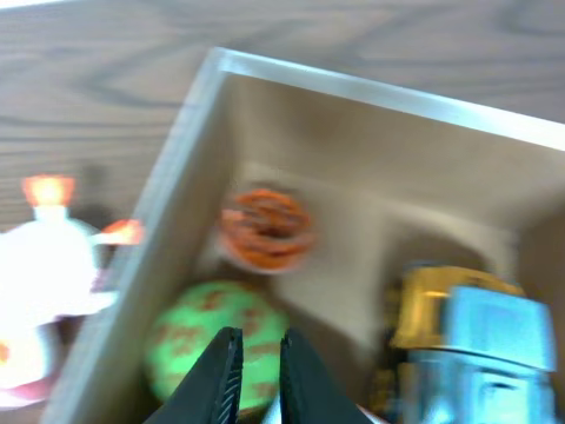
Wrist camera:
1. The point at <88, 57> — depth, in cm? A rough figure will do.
31
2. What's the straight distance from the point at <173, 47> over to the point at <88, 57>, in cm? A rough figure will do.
7
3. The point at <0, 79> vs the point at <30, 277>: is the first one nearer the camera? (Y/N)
N.
